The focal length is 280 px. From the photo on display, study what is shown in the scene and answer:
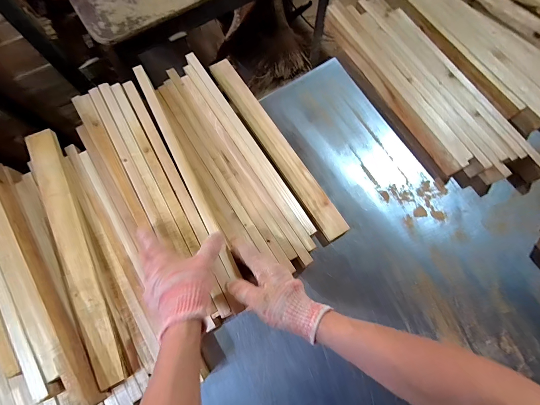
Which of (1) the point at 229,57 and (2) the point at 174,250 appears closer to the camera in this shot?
(2) the point at 174,250

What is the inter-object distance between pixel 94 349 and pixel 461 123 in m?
0.809

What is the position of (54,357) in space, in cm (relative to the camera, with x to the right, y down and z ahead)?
(-32.6, 23.5, 41.8)

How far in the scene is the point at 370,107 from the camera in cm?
65.0

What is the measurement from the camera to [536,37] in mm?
625

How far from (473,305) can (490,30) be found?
623 mm

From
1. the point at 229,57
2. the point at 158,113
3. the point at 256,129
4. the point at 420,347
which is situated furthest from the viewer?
the point at 229,57

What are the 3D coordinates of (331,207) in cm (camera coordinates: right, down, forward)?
(12.5, 1.0, 56.0)

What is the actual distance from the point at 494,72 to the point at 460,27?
0.136m

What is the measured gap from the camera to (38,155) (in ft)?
1.807

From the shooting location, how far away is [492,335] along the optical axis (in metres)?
0.507

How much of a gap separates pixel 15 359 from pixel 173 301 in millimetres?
275

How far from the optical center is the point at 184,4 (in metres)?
0.716

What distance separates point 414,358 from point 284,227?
0.285 metres

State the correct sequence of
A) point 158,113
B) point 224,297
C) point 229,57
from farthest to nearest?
point 229,57 → point 158,113 → point 224,297

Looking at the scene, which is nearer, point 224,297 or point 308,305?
point 308,305

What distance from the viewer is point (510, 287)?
0.531 meters

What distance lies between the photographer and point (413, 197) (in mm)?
587

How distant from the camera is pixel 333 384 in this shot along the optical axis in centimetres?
48.5

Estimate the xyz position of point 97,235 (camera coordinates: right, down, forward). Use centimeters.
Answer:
(-32.2, 6.2, 51.6)

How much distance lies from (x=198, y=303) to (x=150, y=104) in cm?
40.0

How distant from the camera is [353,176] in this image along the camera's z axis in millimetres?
599

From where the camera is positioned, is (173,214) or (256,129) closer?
(173,214)
